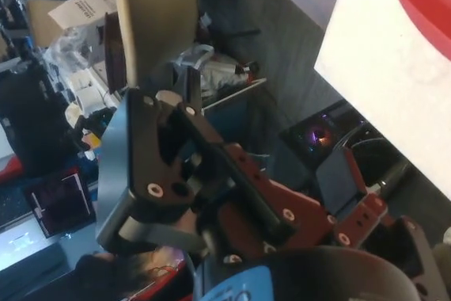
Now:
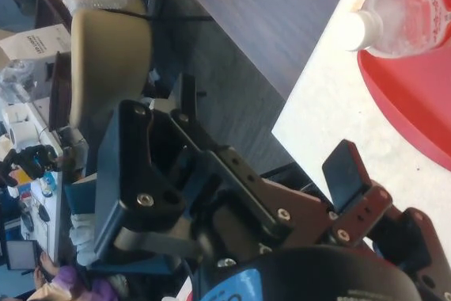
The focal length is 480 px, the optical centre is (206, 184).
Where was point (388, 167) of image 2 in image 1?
[436, 91]
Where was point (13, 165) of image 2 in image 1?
[84, 130]
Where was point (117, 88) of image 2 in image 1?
[168, 40]
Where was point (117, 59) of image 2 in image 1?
[163, 10]
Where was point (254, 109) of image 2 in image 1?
[311, 40]
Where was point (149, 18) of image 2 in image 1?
out of view
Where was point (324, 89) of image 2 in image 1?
[361, 15]
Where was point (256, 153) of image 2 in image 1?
[318, 86]
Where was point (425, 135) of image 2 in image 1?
out of view
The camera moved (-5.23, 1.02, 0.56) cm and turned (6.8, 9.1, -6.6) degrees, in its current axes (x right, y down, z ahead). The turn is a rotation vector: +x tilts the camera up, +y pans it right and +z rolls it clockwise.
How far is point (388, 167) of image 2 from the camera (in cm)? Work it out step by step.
In image 1: (436, 91)
Lens distortion: small
Without the rotation = (436, 91) rotated by (-6.8, -9.1, 6.6) degrees = (351, 174)
Disparity in x = 351 - 388 = -37 px
Pixels from centre = 351 - 206 = 145 px
Depth = (focal length · move right - pixels from centre · move ahead) / disparity = (480 · (-5.23) - 145 · 0.56) / (-37) = (-2510.4 - 81.2) / (-37) = -2591.6 / (-37) = 70.0 cm
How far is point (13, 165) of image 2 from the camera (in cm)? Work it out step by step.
In image 1: (84, 130)
Lens distortion: small
Without the rotation = (84, 130) rotated by (-6.8, -9.1, 6.6) degrees = (4, 167)
Disparity in x = 4 - 13 = -9 px, too small to triangulate
Estimated depth ≈ 226.9 cm
